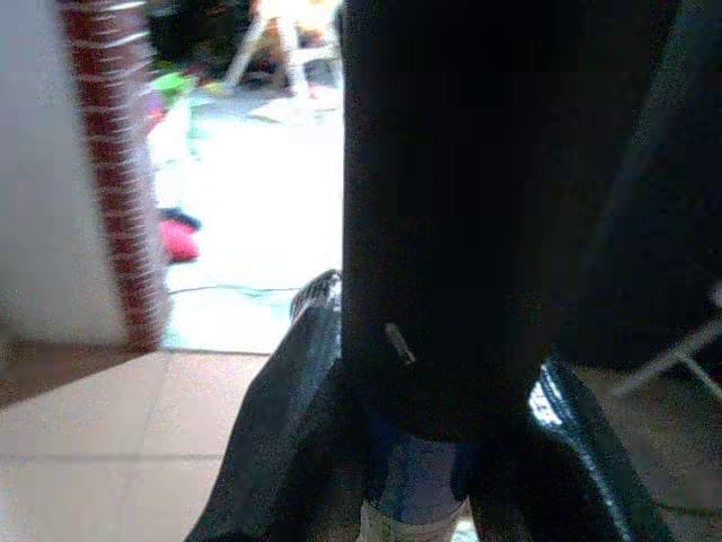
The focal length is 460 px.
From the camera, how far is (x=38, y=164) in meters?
0.842

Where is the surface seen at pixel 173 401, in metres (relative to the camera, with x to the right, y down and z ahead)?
(-0.407, 0.294, 0.993)

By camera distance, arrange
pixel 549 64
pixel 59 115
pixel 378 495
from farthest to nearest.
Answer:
pixel 59 115
pixel 378 495
pixel 549 64

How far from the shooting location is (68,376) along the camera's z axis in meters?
1.006

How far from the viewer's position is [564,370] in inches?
2.64

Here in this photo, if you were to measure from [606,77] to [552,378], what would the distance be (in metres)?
0.039

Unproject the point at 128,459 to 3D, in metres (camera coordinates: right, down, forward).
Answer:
(-0.449, 0.373, 0.882)

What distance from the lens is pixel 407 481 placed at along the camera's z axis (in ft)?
0.225

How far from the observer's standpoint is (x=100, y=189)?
34.07 inches

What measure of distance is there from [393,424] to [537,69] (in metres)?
0.047

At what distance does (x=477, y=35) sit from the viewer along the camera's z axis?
47 millimetres

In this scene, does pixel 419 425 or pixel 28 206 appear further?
pixel 28 206

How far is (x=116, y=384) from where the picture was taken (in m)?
1.008

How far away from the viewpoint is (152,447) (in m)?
0.906

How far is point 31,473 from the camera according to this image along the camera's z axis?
84.2 cm

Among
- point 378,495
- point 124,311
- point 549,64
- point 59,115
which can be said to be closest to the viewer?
point 549,64

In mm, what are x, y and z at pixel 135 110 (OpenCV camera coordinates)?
(-427, -294, 869)

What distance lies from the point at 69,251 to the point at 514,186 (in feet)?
3.528

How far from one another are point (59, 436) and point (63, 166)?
0.521 metres

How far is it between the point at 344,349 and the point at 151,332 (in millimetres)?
1123

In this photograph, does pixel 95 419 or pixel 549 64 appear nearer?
pixel 549 64

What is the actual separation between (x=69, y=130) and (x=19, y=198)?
18.3 cm

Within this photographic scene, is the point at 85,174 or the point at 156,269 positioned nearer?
the point at 85,174
